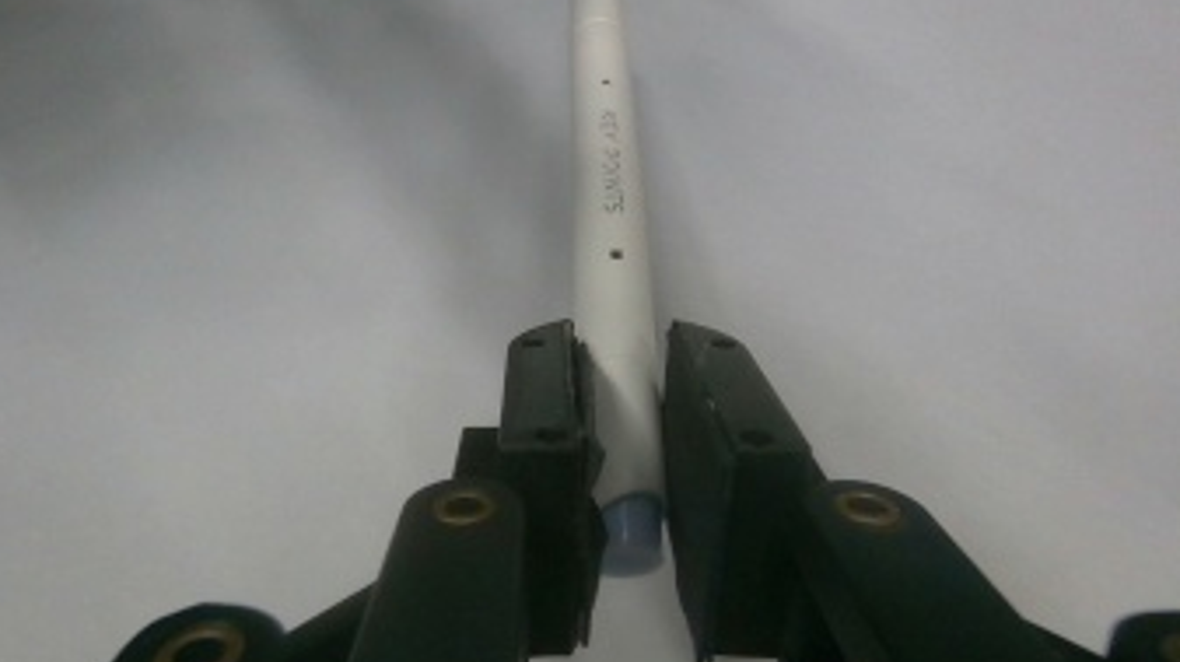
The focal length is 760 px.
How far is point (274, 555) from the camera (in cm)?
15.8
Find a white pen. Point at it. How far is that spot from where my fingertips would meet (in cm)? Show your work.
Where the fingertips would meet: at (605, 393), depth ≈ 11.2 cm
White pen: at (614, 306), depth ≈ 9.9 cm
Ahead = object depth − fingertip depth = 9.9 − 11.2 = -1.3 cm
Right of the fingertips ≈ 0.0 cm
Down from the fingertips ≈ -1.2 cm
Straight-line distance = √(ahead² + right² + down²) = √((-1.3)² + 0.0² + (-1.2)²) = 1.8 cm
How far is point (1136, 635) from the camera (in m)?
0.056
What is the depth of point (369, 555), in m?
0.157
